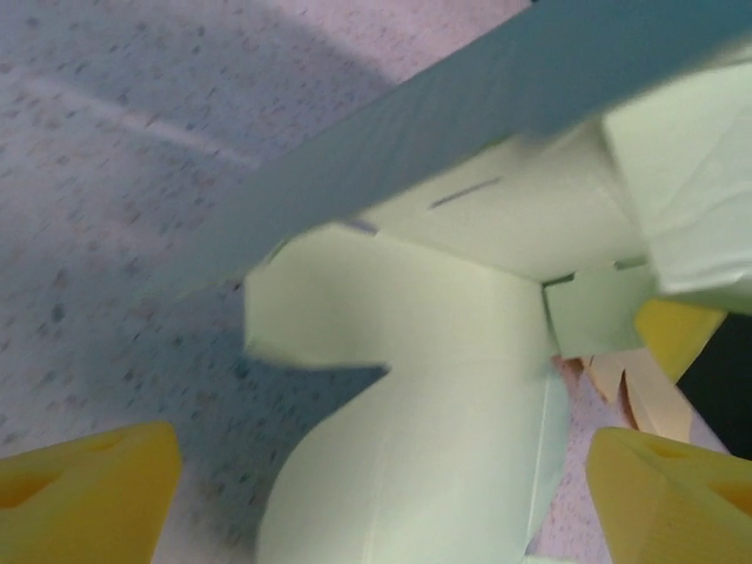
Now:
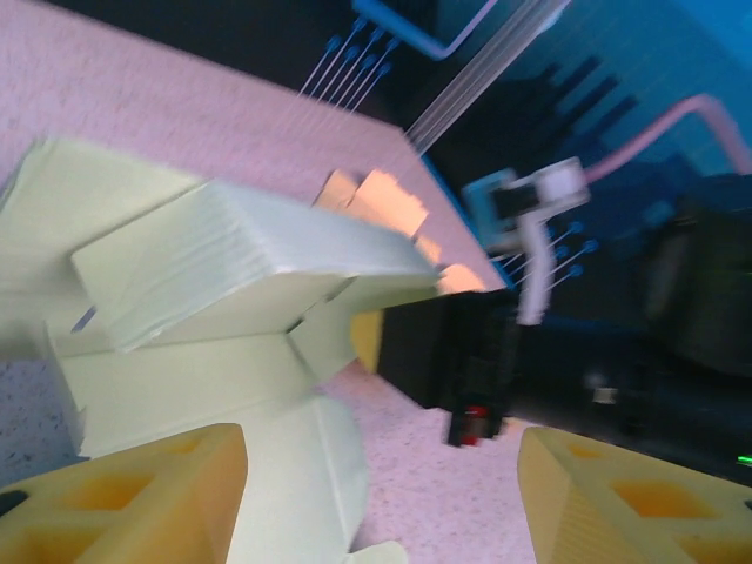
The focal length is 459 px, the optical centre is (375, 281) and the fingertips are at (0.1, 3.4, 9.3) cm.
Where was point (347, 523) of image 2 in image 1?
[531, 526]
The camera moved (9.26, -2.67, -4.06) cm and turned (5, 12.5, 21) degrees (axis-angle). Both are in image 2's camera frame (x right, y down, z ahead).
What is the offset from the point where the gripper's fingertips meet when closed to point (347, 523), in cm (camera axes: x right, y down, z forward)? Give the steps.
In image 1: (531, 526)
Lens distortion: small
Corrected for the turn = (531, 526) rotated by (-5, -12.5, -21) degrees = (513, 506)
Shift in x = 513 - 347 = 166 px
Pixels from centre = 513 - 375 = 138 px
Depth = (focal length · move right - pixels from centre · move ahead) / shift = (459 · 9.26 - 138 · (-4.06)) / 166 = (4250.34 - (-560.28)) / 166 = 4810.62 / 166 = 29.0 cm
Right of the camera = (x - centre x) · depth / focal length = (347 - 375) · 29.0 / 459 = -1.8 cm
Down from the camera = (y - centre y) · depth / focal length = (523 - 281) · 29.0 / 459 = 15.3 cm
From the fingertips = (right, down, depth) - fingertips = (-1.8, 15.3, 29.0) - (0.1, 3.4, 9.3) = (-1.9, 11.9, 19.7) cm
Would closing now pinch that exact spot? no
